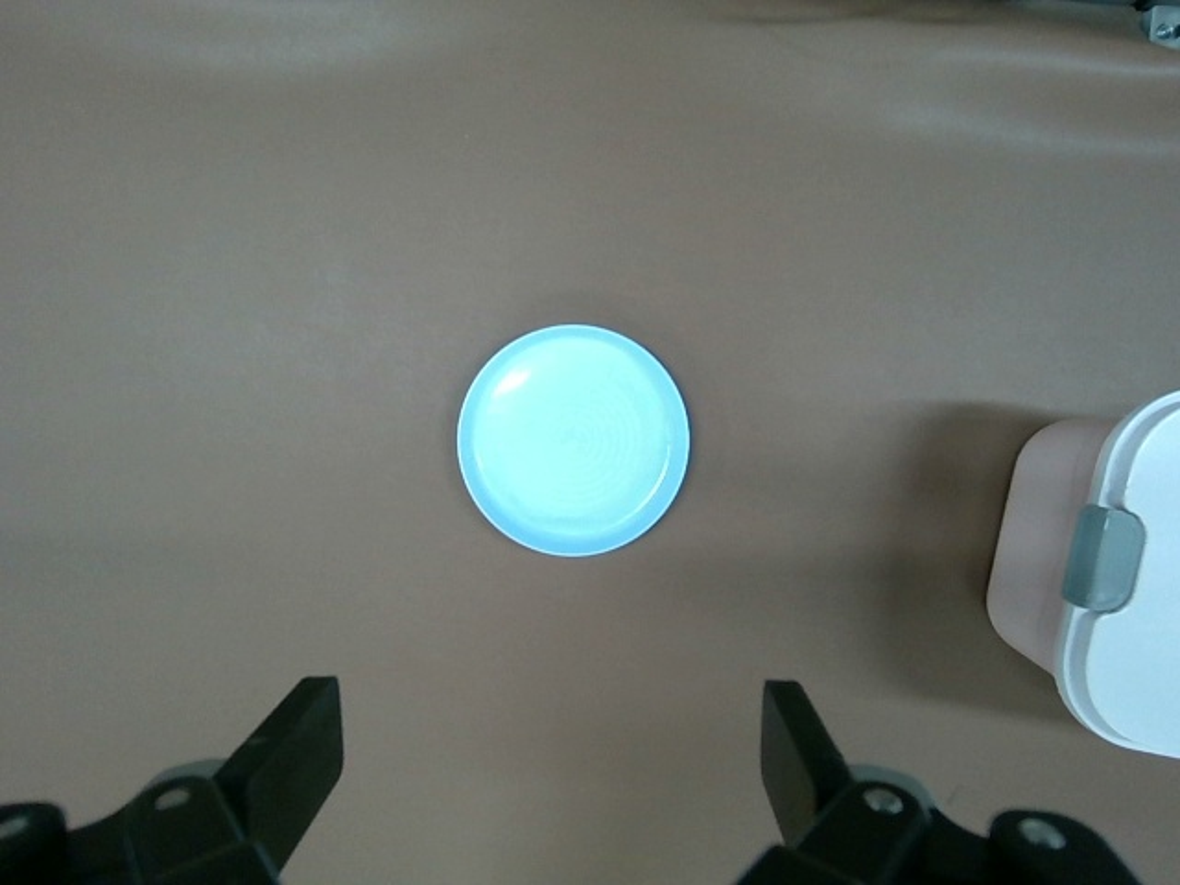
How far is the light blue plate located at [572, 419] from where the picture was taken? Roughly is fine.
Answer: 59 cm, roughly.
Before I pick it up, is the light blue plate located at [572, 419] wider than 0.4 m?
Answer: no
